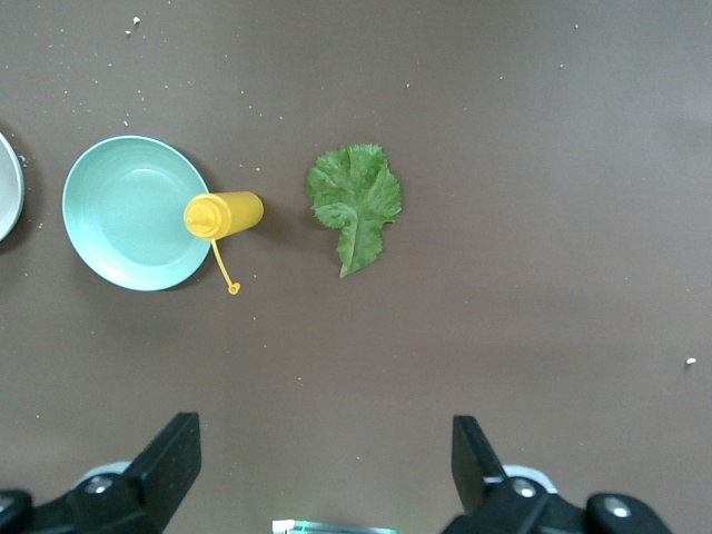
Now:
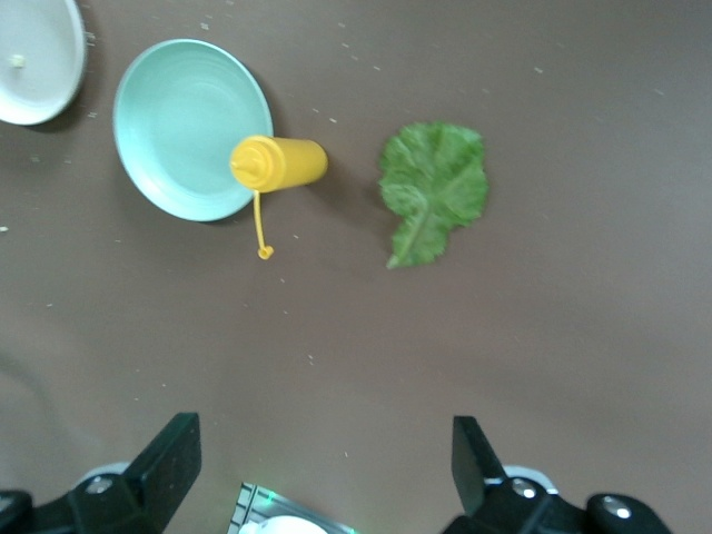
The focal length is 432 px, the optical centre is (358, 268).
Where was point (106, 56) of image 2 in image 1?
[41, 171]
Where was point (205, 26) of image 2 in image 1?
[126, 123]
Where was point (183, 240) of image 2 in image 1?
[154, 312]
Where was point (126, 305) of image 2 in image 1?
[115, 390]
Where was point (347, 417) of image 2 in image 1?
[348, 422]
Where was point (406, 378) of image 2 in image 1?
[387, 368]
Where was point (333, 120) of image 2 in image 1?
[257, 169]
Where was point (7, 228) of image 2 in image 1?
out of view
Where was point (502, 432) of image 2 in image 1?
[482, 386]
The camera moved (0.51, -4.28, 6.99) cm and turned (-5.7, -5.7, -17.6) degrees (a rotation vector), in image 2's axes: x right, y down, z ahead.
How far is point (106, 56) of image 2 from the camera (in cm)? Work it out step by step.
Match in image 1: (41, 171)
Lens distortion: small
With the camera's turn undone = (41, 171) rotated by (5.7, 5.7, 17.6) degrees = (140, 49)
Disparity in x = 140 − 106 = 34 px
Pixels from centre = 140 − 358 = -218 px
Depth = (focal length × move right − pixels from centre × move ahead) ÷ disparity = (432 × 0.51 − (-218) × 6.99) ÷ 34 = (220.32 − (-1523.82)) ÷ 34 = 1744.14 ÷ 34 = 51.3 cm
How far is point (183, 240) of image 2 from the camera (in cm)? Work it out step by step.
Match in image 1: (154, 312)
Lens distortion: small
With the camera's turn undone = (154, 312) rotated by (5.7, 5.7, 17.6) degrees = (206, 214)
Disparity in y = 214 − 240 = -26 px
Pixels from centre = 214 − 268 = -54 px
Depth = (focal length × move down − pixels from centre × move ahead) ÷ disparity = (432 × (-4.28) − (-54) × 6.99) ÷ (-26) = (-1848.96 − (-377.46)) ÷ (-26) = -1471.5 ÷ (-26) = 56.6 cm
